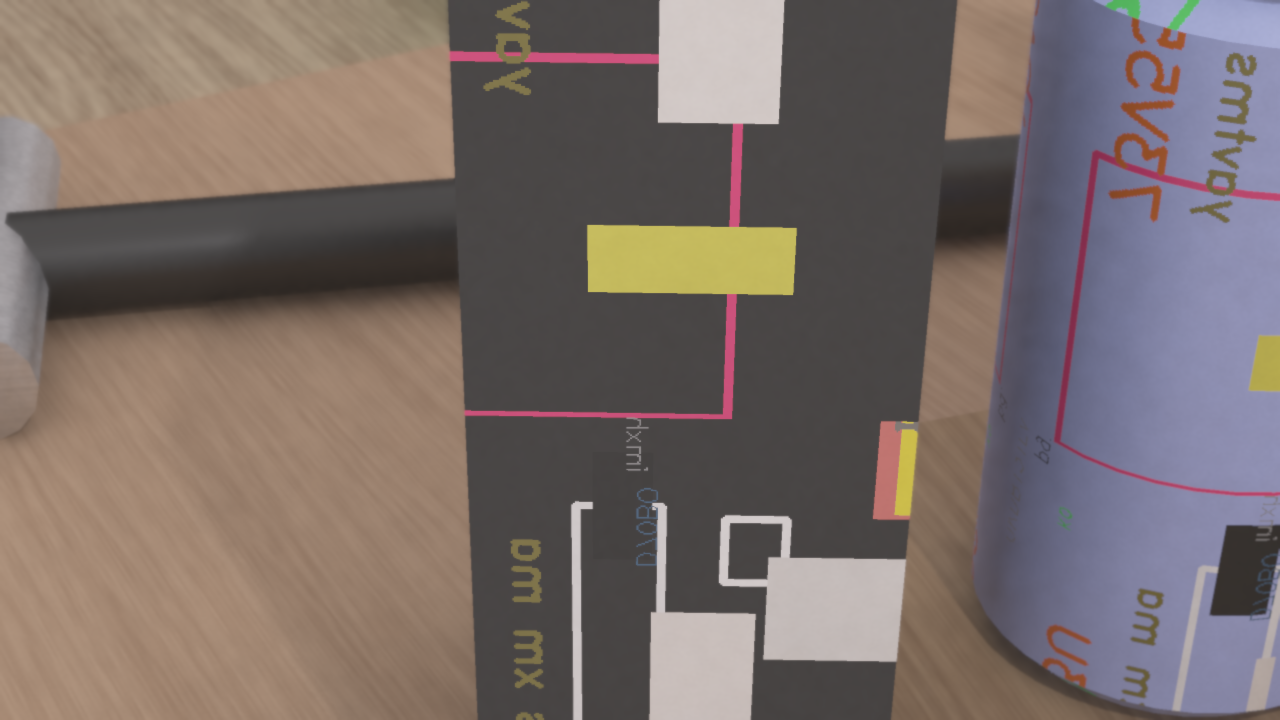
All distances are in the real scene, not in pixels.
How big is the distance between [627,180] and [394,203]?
0.784ft

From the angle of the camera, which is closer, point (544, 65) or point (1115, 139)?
point (544, 65)

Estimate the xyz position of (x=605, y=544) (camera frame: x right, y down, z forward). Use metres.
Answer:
(-0.005, 0.025, 0.282)

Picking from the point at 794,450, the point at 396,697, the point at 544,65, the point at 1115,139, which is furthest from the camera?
the point at 396,697

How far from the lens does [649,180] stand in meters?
0.253

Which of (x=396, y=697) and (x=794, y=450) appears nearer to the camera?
(x=794, y=450)

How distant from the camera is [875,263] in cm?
25.9

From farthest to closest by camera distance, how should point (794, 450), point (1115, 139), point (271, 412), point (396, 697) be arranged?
point (271, 412) > point (396, 697) > point (1115, 139) > point (794, 450)

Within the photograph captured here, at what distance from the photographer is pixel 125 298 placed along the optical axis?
47.8 cm

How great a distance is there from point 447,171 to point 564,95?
31.1 centimetres

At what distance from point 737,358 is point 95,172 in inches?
13.02

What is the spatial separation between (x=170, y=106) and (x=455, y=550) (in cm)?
23.2

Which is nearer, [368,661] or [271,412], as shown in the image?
[368,661]

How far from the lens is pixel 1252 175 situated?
30.8 cm

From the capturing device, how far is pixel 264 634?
38.6 centimetres

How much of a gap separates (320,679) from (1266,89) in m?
0.193

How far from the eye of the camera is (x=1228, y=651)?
0.353 meters

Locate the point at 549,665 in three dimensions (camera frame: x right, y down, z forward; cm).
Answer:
(-1.3, 4.3, 29.3)

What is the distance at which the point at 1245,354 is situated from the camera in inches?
12.71

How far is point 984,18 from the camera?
65.1cm

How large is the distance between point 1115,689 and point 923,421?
102 mm

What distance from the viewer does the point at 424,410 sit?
0.453 meters

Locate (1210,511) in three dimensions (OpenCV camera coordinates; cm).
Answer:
(9.3, 2.5, 33.8)
